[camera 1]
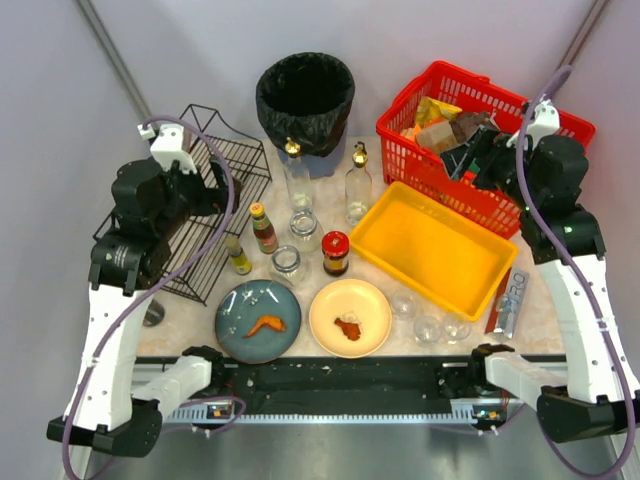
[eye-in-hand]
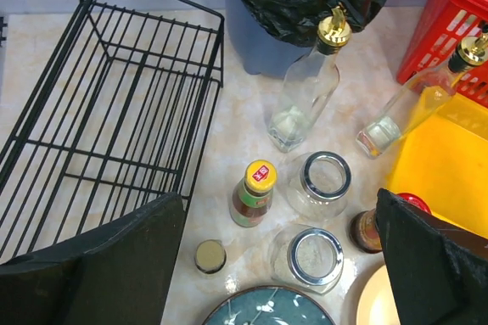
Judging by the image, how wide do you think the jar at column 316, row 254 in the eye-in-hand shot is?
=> About 0.095 m.
